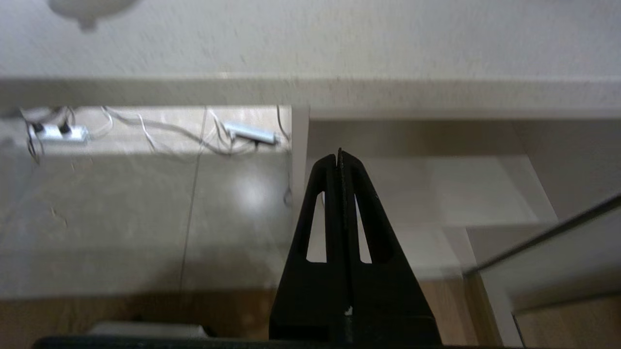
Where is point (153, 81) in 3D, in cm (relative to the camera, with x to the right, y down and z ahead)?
(-13.6, -8.0, 26.4)

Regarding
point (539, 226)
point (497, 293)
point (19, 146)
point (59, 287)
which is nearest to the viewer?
point (539, 226)

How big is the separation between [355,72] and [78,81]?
23.9 centimetres

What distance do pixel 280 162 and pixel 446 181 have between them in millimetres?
682

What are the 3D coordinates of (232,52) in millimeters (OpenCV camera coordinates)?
(-73, -114, 285)

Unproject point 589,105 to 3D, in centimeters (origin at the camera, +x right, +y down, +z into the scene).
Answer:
(29.0, -7.2, 31.7)

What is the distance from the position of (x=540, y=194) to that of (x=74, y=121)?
1560 millimetres

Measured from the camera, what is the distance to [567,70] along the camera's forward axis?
0.295 metres

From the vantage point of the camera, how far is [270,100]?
0.281m

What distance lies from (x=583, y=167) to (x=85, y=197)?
141.2cm

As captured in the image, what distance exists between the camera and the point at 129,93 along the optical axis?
27.0cm

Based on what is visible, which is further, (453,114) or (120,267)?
(120,267)

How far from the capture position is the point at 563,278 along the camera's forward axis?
0.642 meters

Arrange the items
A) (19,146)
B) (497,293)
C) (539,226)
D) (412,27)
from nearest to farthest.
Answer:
(412,27)
(539,226)
(497,293)
(19,146)

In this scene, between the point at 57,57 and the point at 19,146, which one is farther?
the point at 19,146

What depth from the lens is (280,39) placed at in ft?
0.974

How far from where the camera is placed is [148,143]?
3.915ft

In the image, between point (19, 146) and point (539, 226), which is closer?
point (539, 226)

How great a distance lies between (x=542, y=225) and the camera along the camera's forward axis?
0.619m

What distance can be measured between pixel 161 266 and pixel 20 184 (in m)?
0.630

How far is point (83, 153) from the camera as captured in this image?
1162mm

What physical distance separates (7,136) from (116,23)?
132.4 centimetres

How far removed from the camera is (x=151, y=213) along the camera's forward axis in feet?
3.523
